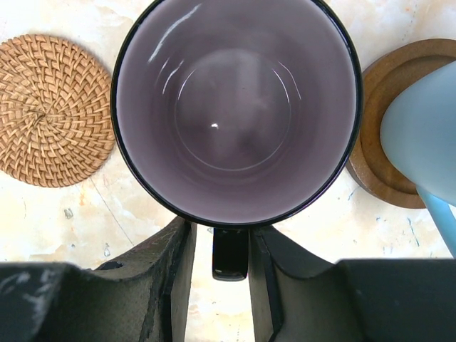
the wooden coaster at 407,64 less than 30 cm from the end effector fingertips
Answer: Yep.
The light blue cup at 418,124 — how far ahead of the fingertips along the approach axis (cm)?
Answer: Roughly 2.5 cm.
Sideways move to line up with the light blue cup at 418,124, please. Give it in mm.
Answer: 97 mm right.
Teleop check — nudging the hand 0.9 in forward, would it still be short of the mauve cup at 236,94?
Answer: Yep.
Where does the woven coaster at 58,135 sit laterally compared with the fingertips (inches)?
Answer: 4.3 in left.
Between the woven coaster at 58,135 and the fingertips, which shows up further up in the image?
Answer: The woven coaster at 58,135.
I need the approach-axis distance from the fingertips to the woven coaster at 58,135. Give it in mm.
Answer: Roughly 57 mm.
